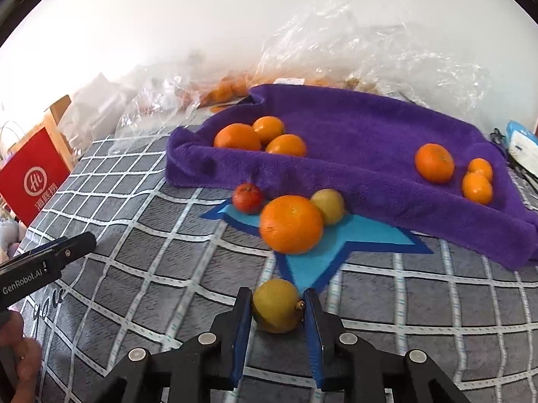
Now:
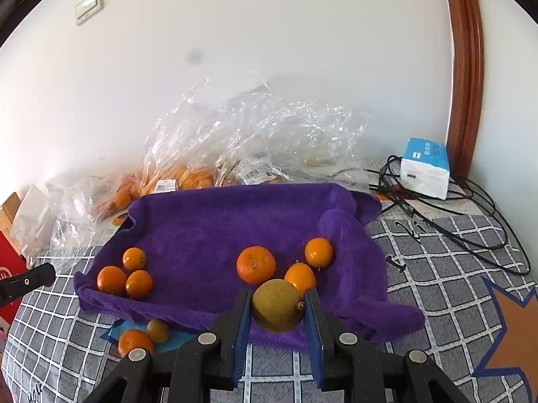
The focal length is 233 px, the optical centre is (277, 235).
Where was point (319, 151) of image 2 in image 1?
[447, 99]
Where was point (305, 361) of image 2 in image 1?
[494, 267]
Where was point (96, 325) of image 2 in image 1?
[192, 201]
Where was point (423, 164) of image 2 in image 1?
[529, 140]
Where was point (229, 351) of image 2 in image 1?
on the gripper
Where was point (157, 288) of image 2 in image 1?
hidden
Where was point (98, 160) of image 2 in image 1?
[190, 57]
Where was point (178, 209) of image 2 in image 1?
[313, 103]
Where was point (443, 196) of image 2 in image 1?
out of view
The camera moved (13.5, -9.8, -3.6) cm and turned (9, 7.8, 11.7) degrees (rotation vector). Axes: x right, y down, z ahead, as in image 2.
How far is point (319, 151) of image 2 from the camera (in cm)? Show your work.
Match in image 1: (447, 99)
Lens distortion: too large to triangulate
Depth by eye ≈ 38.7 cm
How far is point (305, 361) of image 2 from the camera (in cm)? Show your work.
Match in image 1: (494, 267)
Lens distortion: too large to triangulate
Depth by eye ≈ 18.2 cm
